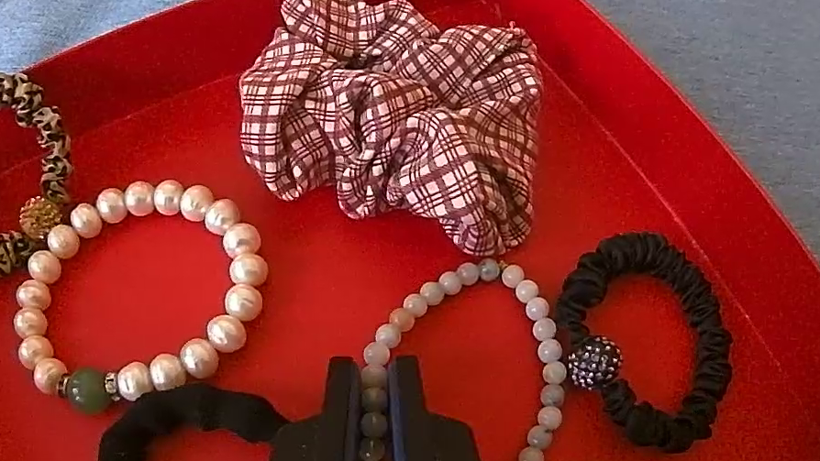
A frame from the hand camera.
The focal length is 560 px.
Operator: Is a plaid scrunchie in the frame?
Robot: Yep.
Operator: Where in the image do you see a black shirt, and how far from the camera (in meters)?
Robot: I don't see any black shirt in this image.
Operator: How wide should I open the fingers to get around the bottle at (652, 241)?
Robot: The camera can't see the bottle from here.
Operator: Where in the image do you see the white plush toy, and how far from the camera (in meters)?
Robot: I don't see the white plush toy anywhere in the frame.
